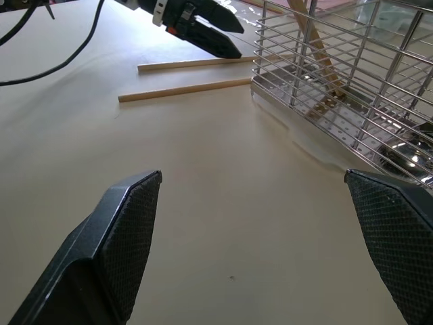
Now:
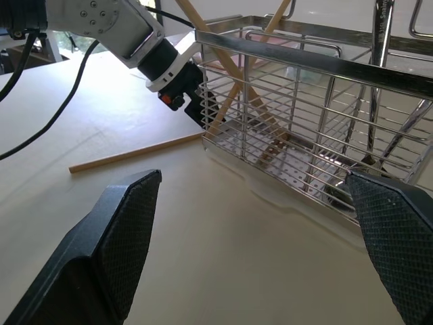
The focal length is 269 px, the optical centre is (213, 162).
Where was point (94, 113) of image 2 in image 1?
[146, 46]
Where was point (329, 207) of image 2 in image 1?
[380, 169]
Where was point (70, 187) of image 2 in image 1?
[118, 115]
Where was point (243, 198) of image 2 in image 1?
[285, 148]
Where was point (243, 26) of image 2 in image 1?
out of view
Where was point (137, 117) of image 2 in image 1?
[188, 54]
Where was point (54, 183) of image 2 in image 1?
[103, 109]
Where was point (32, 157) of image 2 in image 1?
[86, 83]
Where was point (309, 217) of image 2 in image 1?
hidden
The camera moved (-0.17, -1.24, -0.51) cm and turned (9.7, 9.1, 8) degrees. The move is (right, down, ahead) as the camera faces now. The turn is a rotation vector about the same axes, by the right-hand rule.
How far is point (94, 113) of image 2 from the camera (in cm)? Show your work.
In image 1: (146, 46)
Lens distortion: small
With the camera's turn undone = (146, 46) rotated by (-9.7, -9.1, -8) degrees = (91, 105)
Disparity in y = 105 - 113 = -8 px, too small to triangulate
Estimated depth: about 42.7 cm
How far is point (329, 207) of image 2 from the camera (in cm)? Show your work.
In image 1: (380, 169)
Lens distortion: small
With the camera's turn undone = (380, 169) rotated by (-9.7, -9.1, -8) degrees = (330, 194)
Disparity in y = 194 - 207 = -13 px
Pixels from centre = 194 - 162 = 32 px
Depth = (focal length * move down - pixels from centre * move ahead) / disparity = (269 * (-1.24) - 32 * (-0.51)) / (-13) = (-333.56 - (-16.32)) / (-13) = -317.24 / (-13) = 24.4 cm
